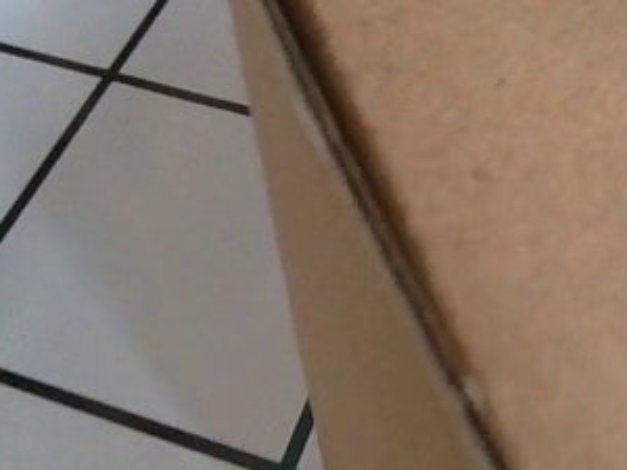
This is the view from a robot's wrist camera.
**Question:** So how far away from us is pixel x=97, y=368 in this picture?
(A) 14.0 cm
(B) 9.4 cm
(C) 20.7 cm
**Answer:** C

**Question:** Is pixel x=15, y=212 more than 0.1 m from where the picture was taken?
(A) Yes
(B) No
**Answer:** A

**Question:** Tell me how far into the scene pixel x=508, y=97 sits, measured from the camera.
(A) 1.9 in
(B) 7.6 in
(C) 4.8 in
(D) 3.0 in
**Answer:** A

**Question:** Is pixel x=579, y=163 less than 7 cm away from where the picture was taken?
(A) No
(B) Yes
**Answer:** B

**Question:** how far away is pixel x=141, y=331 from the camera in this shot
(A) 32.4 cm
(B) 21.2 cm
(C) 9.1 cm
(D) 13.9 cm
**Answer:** B

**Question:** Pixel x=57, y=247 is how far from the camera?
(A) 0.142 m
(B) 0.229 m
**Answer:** B

